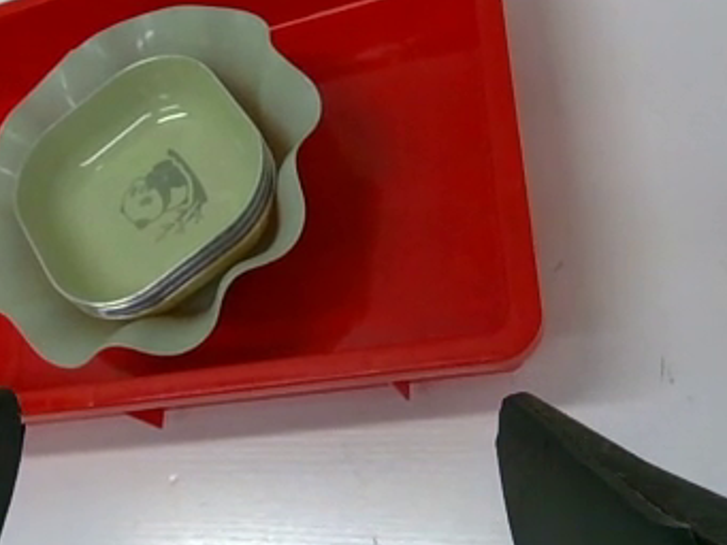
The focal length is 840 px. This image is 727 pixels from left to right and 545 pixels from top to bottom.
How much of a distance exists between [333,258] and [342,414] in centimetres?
9.0

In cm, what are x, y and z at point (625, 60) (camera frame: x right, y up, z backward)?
(14.1, 11.5, -47.2)

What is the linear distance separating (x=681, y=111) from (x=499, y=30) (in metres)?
0.11

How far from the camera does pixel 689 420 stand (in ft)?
1.28

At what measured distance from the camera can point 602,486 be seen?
101mm

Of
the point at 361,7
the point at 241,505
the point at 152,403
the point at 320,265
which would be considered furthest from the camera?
the point at 361,7

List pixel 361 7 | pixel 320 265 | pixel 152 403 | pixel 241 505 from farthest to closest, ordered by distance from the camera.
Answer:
pixel 361 7 > pixel 320 265 > pixel 241 505 > pixel 152 403

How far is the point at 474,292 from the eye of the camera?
1.449ft

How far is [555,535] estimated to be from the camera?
0.12 m

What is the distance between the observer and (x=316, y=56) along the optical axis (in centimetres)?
53.9

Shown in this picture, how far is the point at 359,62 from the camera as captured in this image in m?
0.53

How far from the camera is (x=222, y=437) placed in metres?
0.46

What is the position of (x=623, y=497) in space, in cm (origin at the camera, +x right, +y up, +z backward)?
(2.9, -2.5, -9.6)

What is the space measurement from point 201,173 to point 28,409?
6.56 inches

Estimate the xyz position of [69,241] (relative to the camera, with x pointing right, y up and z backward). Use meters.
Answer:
(-0.177, 0.019, -0.491)

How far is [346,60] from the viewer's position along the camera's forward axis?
1.738 feet

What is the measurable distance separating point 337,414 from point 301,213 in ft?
0.35

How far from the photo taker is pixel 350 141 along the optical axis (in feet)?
1.66

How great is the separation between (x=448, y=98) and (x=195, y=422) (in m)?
0.24

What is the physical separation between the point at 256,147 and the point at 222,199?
41 millimetres

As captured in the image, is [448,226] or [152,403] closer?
[152,403]

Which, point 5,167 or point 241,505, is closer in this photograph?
point 241,505

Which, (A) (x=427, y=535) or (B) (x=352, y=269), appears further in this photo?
(B) (x=352, y=269)
